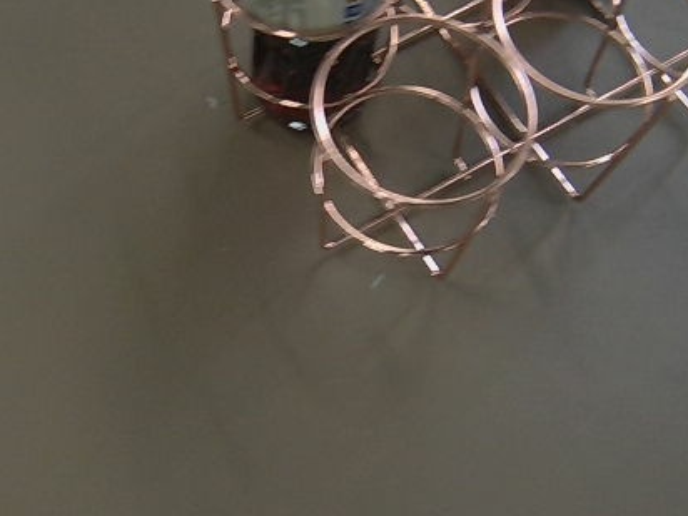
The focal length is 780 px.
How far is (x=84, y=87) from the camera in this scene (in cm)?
42.9

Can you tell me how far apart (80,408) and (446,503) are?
18.1 cm

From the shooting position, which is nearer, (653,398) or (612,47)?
(653,398)

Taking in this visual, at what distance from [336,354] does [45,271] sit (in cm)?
15.6

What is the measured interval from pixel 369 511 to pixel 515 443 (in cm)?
7.7

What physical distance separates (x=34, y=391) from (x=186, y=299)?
86 mm

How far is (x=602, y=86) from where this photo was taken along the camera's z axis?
0.445 m

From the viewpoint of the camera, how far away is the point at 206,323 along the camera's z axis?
1.277 feet

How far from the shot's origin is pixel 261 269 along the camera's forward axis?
40.0cm

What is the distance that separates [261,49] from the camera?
1.211ft

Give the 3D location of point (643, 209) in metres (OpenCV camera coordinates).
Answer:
(0.159, -0.026, 0.423)

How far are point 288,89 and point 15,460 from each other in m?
0.224

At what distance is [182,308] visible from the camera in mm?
391

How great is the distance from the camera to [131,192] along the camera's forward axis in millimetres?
410

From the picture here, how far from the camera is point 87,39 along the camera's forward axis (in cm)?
43.9

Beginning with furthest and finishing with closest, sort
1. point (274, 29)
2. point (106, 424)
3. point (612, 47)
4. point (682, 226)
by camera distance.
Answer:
1. point (612, 47)
2. point (682, 226)
3. point (106, 424)
4. point (274, 29)

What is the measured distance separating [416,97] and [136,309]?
0.192 metres

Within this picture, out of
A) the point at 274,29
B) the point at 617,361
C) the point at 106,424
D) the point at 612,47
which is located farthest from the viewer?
the point at 612,47

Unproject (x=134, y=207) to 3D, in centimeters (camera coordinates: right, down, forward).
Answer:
(-11.2, -2.7, 40.7)

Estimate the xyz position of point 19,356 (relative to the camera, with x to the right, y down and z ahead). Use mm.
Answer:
(-162, 49, 378)

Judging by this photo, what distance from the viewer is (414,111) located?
43.4 cm

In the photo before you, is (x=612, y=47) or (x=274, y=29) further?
(x=612, y=47)

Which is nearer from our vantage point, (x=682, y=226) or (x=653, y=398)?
(x=653, y=398)
